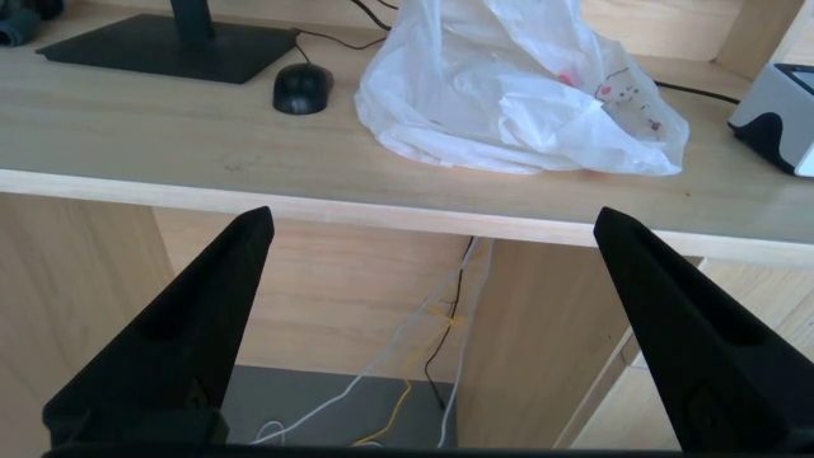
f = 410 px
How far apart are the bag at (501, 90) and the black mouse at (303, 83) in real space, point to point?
~7.9 in
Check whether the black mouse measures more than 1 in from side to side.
Yes
